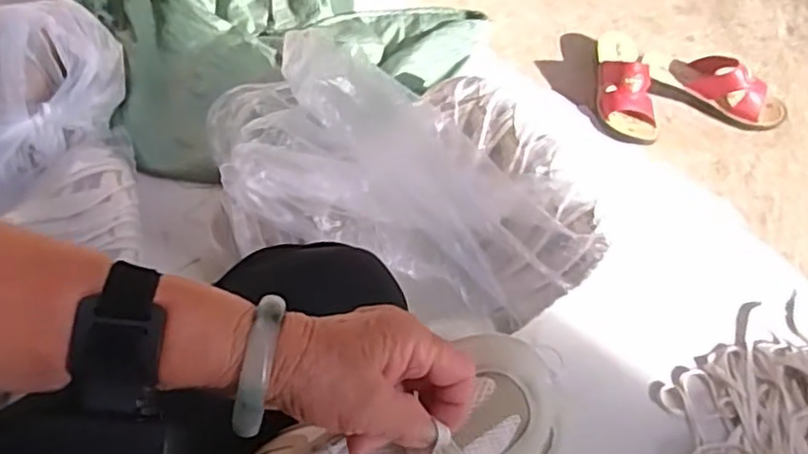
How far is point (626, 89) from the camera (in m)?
1.079
